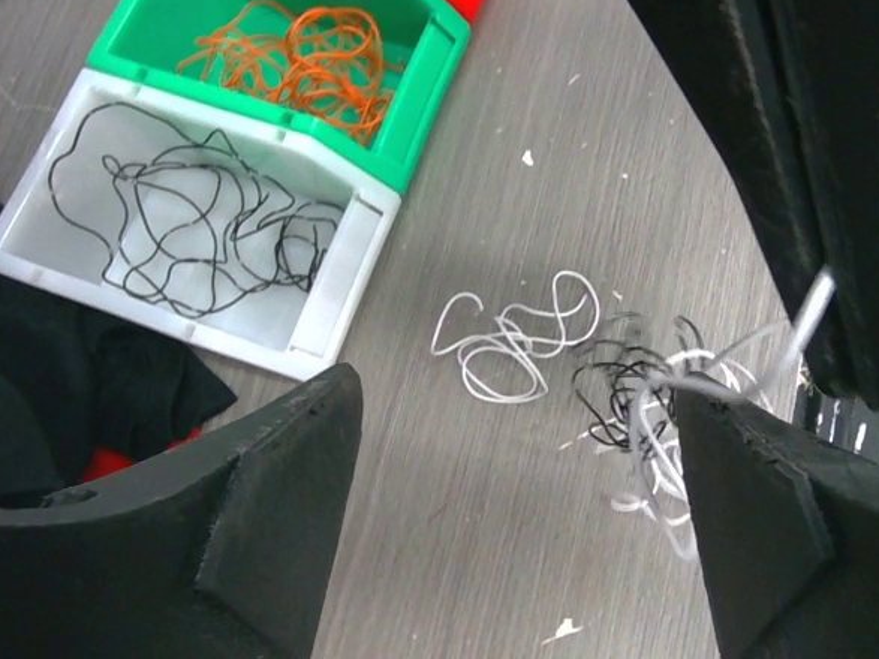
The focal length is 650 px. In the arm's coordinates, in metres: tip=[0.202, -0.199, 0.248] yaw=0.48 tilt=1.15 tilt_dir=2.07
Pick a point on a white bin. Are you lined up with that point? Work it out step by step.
White bin: pixel (114, 158)
Where the gripper would land if lowered vertically: (545, 443)
Error right in the picture ~ -0.244 m
Error up in the picture ~ 0.157 m
Picture right, in the arm's axes = (cos(yaw), sin(yaw)) = (cos(0.48), sin(0.48)) = (0.887, 0.462)
Picture up, in the arm's axes = (-sin(yaw), cos(yaw)) = (-0.462, 0.887)
Move = error right * picture right + error up * picture up = -0.244 * (0.887, 0.462) + 0.157 * (-0.462, 0.887) = (-0.289, 0.027) m
Target = tip + move = (0.202, -0.199) + (-0.289, 0.027) = (-0.087, -0.172) m
Distance to move = sqrt((-0.289)**2 + 0.027**2) = 0.290 m
Lined up (within 0.02 m)? 0.290 >= 0.02, so no
